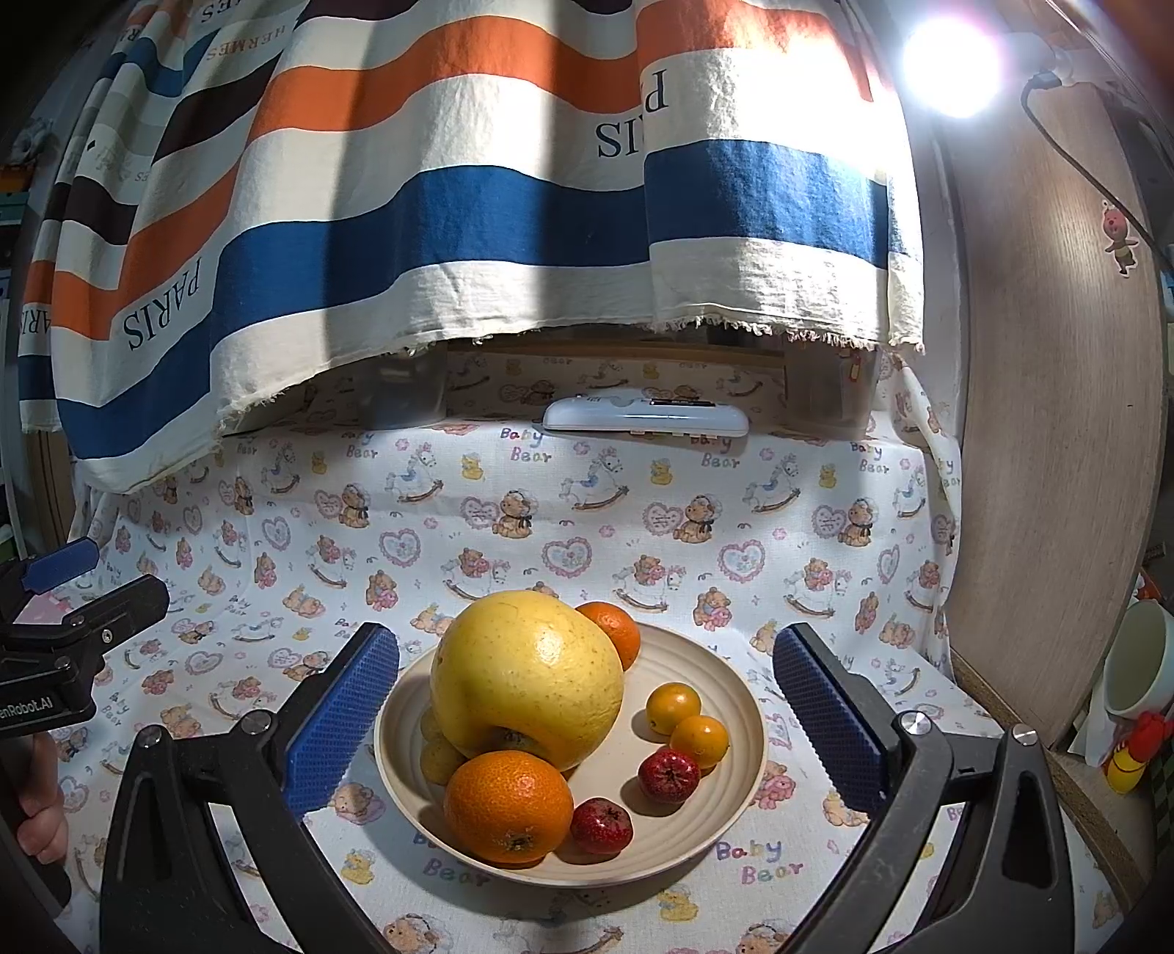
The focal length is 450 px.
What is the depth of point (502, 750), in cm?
16.1
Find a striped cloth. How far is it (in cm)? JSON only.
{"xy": [287, 190], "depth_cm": 19.0}
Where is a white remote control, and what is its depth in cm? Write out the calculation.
Position in the image: (621, 409)
Opposite edges: (547, 407), (746, 419)
Size in the image = √((746 − 547)² + (419 − 407)²) = 199 px
True size ≈ 13.5 cm
Depth = focal length × true size ÷ size in the image = 450 × 13.5 ÷ 199 = 30.5 cm
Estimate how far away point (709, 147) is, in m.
0.20
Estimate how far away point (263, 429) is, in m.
0.34
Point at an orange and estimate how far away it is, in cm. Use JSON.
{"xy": [507, 803], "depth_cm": 12.6}
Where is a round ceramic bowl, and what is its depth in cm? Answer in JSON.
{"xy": [670, 833], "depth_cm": 15.1}
